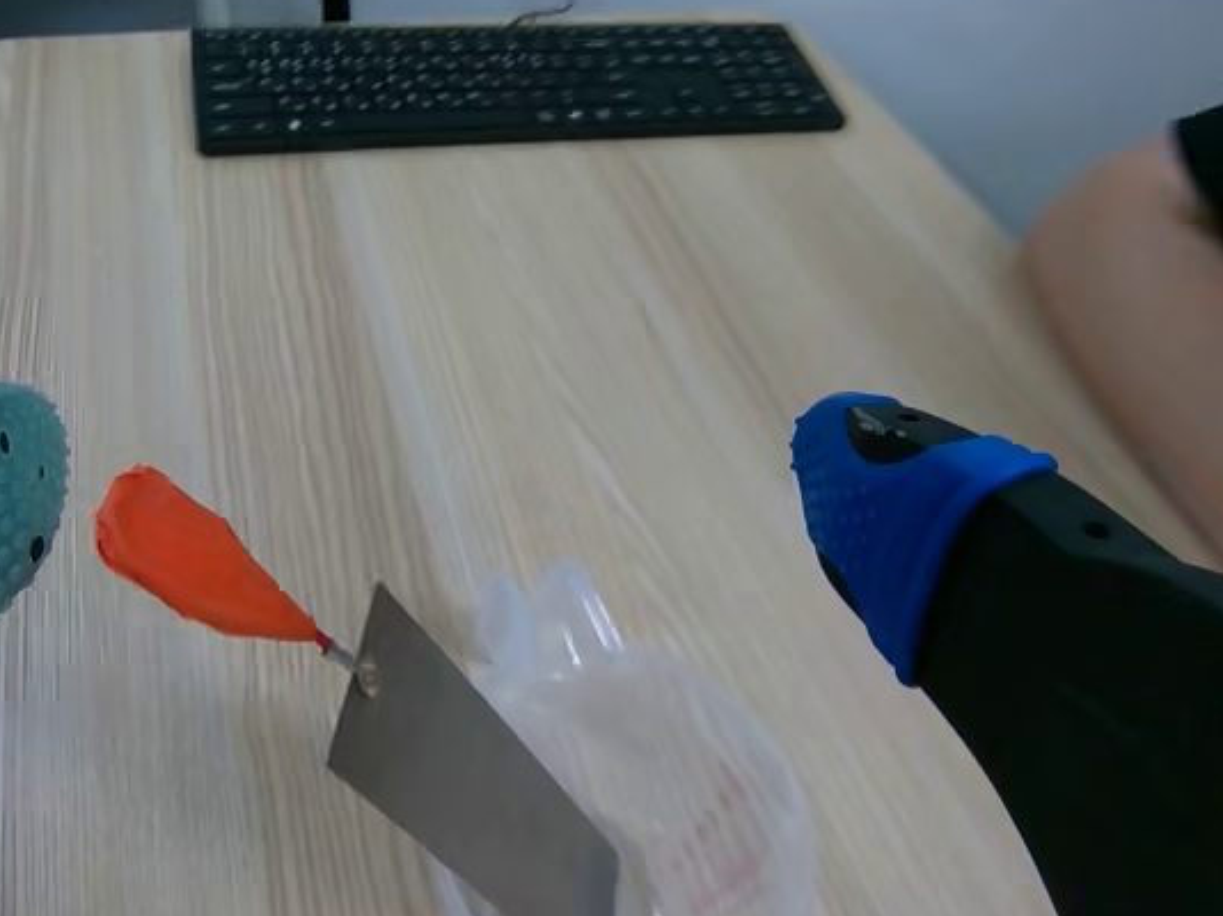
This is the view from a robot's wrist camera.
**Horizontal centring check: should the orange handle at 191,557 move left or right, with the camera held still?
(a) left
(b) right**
b

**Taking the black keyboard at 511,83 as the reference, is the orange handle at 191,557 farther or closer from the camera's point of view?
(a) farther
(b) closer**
b

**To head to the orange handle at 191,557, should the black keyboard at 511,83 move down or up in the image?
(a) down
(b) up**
a

